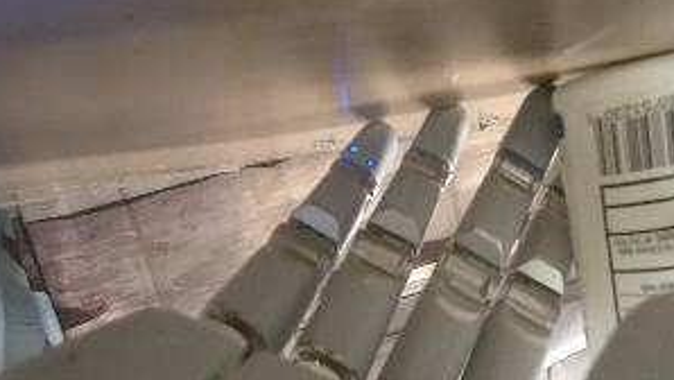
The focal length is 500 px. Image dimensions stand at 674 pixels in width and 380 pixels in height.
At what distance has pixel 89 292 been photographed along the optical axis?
2.609 feet

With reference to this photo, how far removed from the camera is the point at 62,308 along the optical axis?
2.544 feet

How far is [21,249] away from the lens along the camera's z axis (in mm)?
780

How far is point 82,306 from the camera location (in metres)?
0.786

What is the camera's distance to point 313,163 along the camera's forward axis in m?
0.775

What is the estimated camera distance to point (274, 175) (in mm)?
776
